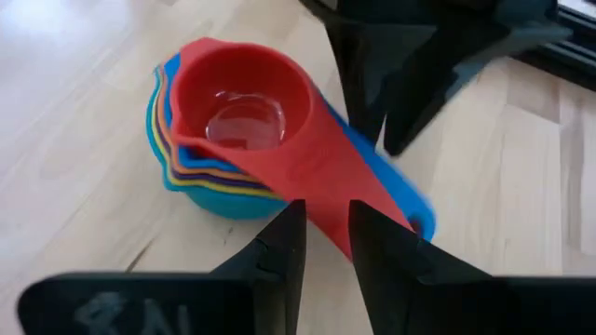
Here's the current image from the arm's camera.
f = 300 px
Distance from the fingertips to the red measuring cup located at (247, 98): 76 mm.
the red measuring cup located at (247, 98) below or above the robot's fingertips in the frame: Above.
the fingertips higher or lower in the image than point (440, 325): Higher.
